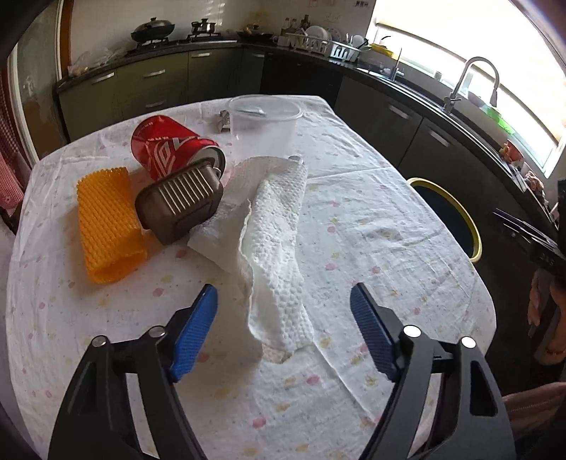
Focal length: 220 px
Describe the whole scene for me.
A kitchen table with a speckled, light-coloured top holds a red can, a dark can, an orange item, a clear plastic cup and a crumpled white piece of paper or cloth. Black gripper fingers reach in from the bottom of the picture. Behind the table are dark cabinets, a counter with a stove and dishes, and a sink faucet by a bright window, with part of a person's hand and a black device at the right edge.

Need depth of pixel 440,247 from the camera. (Unit: centimetres) Leave out the unit.
22.9

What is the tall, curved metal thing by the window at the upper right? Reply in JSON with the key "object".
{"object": "faucet"}

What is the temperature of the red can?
I can't tell the can's temperature from a photo.

Say the depth of the red soda can at 173,148. (Unit: centimetres) Leave out the unit.
16.5

